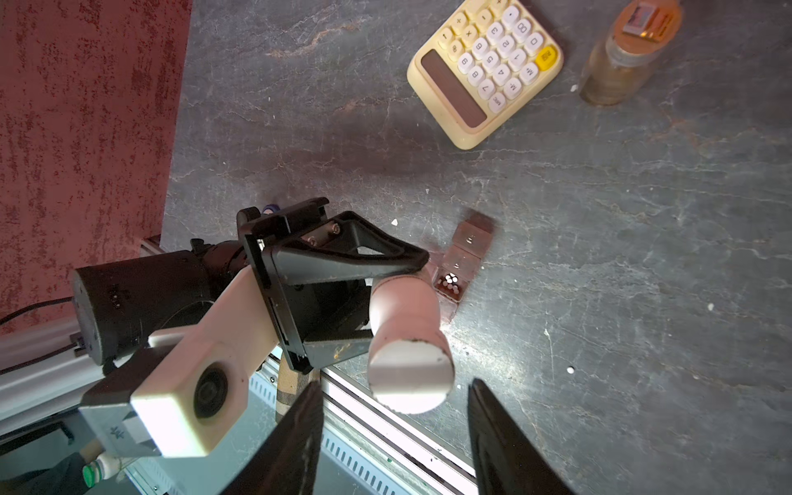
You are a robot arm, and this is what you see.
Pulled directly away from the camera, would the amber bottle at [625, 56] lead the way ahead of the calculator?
no
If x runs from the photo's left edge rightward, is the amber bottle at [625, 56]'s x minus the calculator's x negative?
no
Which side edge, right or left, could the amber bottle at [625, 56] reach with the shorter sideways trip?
right
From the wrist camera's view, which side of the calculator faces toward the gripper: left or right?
left
